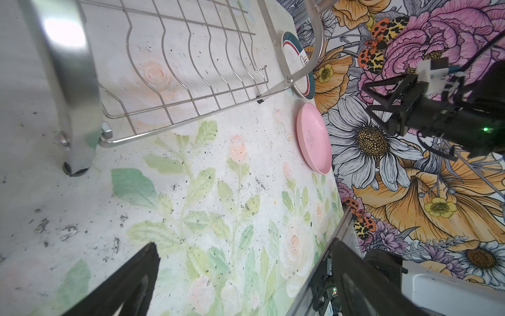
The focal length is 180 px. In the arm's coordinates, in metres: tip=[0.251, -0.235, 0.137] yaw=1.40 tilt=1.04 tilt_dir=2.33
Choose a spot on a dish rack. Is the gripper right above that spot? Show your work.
Dish rack: at (181, 97)
Going straight down, the gripper lands at: (155, 232)
Error right in the picture ~ 0.012 m
Error up in the picture ~ 0.159 m
Picture right, in the arm's axes = (cos(yaw), sin(yaw)) = (cos(1.40), sin(1.40)) = (0.170, 0.985)
Picture up, in the arm's axes = (-sin(yaw), cos(yaw)) = (-0.985, 0.170)
Move = error right * picture right + error up * picture up = 0.012 * (0.170, 0.985) + 0.159 * (-0.985, 0.170) = (-0.155, 0.039) m
Target = tip + move = (0.251, -0.235) + (-0.155, 0.039) = (0.096, -0.196) m
Length of the move = sqrt((-0.155)**2 + 0.039**2) = 0.160 m
Lined up (within 0.02 m)? 0.160 >= 0.02, so no
